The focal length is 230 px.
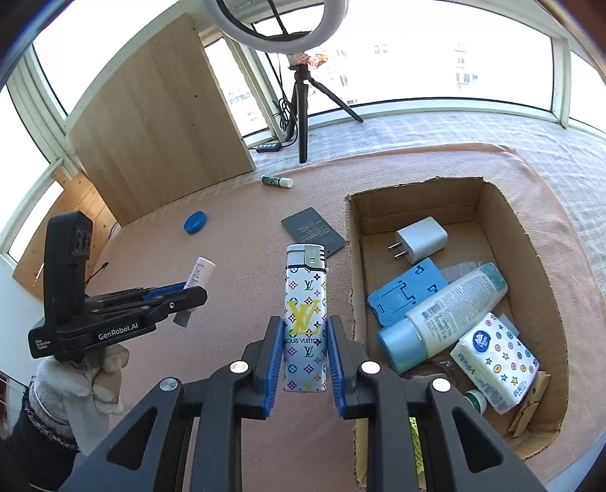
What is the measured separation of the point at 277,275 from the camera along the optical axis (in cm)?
28.6

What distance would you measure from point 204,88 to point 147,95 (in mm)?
152

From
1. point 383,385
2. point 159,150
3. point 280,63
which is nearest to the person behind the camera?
point 383,385

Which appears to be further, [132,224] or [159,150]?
[132,224]

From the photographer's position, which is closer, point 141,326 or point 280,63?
point 141,326

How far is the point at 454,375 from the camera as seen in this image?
0.501ft

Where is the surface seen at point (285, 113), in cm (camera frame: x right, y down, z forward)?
(-4.2, -32.4, 43.1)

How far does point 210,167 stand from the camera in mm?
464

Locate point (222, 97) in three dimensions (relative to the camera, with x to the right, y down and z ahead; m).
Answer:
(-0.159, -0.322, 0.350)

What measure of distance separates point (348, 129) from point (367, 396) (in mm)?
523

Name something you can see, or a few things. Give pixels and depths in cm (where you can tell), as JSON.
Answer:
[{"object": "ring light tripod", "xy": [300, 113]}, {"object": "white patterned lighter", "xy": [306, 302], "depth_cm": 12.0}, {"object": "lotion bottle", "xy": [447, 314], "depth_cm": 16.3}, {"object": "white charger", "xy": [420, 238], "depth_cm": 21.3}, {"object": "blue holder", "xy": [409, 295], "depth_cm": 20.3}, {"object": "wooden board", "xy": [159, 125], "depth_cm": 38.4}]

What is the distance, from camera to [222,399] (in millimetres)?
62

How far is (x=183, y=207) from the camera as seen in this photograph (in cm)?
49.4

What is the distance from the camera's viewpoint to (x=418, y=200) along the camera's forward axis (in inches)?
8.80

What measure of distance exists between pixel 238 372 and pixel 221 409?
1.9 cm

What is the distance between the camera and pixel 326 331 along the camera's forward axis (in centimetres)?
11.5

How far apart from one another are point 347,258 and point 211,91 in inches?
15.99

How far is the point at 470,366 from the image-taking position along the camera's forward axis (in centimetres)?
13.0
